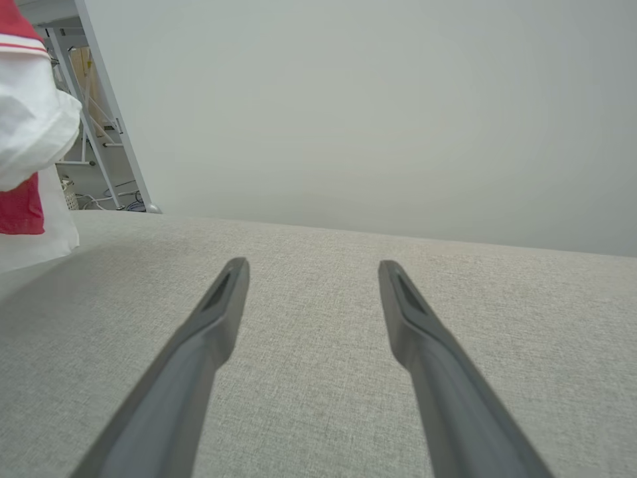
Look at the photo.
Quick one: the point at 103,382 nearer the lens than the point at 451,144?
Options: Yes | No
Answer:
Yes
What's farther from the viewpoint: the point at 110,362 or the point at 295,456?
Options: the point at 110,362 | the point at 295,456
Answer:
the point at 110,362
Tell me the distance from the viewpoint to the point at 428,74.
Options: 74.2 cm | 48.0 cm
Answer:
48.0 cm
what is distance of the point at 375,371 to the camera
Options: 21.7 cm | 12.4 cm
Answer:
21.7 cm
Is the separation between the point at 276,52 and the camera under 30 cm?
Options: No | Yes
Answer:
No
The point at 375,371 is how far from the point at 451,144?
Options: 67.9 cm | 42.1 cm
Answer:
42.1 cm
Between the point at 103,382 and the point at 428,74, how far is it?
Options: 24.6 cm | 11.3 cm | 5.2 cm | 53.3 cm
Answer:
53.3 cm
